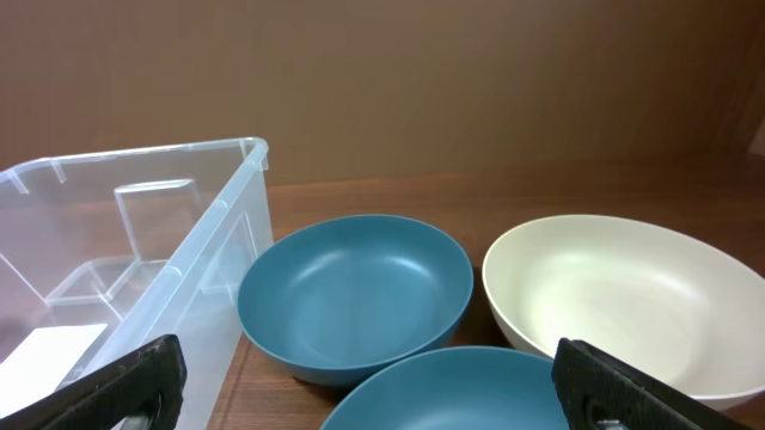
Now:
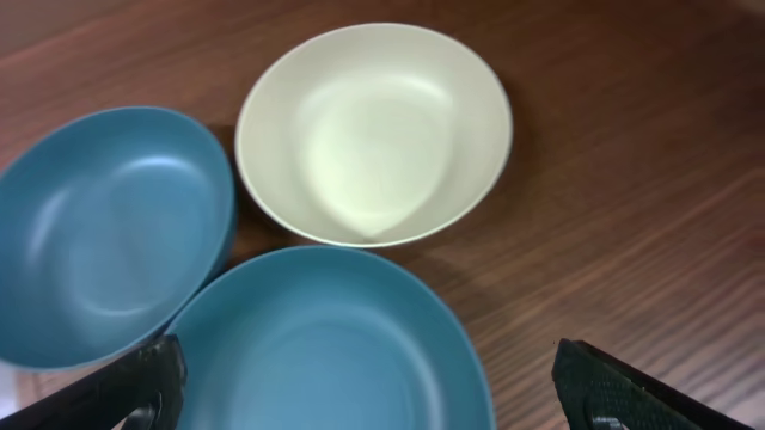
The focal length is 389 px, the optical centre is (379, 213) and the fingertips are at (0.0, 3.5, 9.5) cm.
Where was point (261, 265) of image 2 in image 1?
[467, 354]
